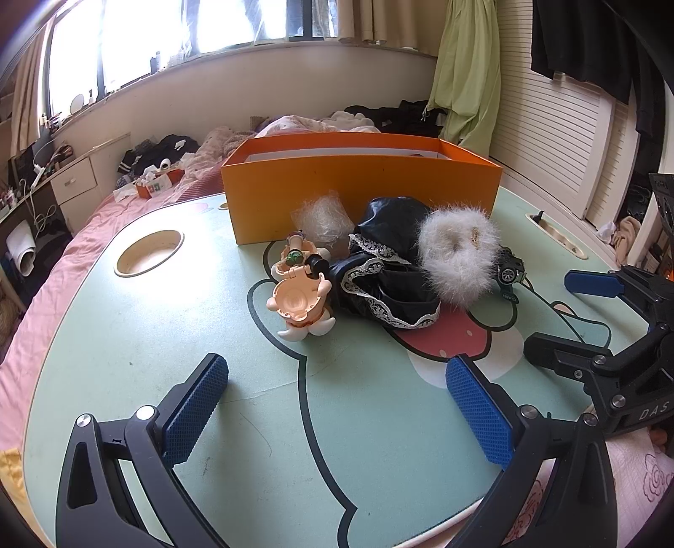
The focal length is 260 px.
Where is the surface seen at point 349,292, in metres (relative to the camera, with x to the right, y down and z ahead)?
(0.008, 0.005, 0.129)

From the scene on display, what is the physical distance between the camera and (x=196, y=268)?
0.176 m

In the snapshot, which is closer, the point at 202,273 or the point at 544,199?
the point at 202,273

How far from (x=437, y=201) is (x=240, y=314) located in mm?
172

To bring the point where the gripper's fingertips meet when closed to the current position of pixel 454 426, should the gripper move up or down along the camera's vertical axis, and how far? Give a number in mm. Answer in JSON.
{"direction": "down", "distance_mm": 27}

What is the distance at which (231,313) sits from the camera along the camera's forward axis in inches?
5.59

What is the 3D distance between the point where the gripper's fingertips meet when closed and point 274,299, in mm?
40

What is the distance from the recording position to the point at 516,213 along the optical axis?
0.881 ft

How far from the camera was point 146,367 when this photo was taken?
0.109 m

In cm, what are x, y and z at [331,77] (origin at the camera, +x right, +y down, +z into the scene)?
(-1.4, -103.0, 101.2)

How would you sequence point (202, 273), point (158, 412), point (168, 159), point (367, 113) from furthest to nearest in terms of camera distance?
point (367, 113) → point (168, 159) → point (202, 273) → point (158, 412)

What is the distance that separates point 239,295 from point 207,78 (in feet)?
4.577

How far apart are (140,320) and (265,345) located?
93 millimetres

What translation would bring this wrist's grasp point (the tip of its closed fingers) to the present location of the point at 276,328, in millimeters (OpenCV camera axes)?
(-31, -10, 4)

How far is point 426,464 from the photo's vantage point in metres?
0.079

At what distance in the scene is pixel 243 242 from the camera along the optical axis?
19.7 cm

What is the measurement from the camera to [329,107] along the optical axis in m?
1.122

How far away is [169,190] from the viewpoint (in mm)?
835

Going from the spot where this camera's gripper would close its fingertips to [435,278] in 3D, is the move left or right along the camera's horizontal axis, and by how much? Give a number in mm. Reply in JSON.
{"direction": "right", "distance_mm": 50}

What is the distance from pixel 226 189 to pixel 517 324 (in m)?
0.216

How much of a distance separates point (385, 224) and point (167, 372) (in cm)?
14.0

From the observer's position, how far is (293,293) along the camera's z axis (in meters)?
0.123

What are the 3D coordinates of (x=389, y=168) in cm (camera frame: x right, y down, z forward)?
(4.0, -8.3, 17.4)

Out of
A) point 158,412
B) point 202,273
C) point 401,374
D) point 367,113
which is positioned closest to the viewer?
point 158,412

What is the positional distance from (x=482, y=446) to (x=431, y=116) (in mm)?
1263

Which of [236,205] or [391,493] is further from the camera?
[236,205]

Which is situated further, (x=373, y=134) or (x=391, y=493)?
(x=373, y=134)
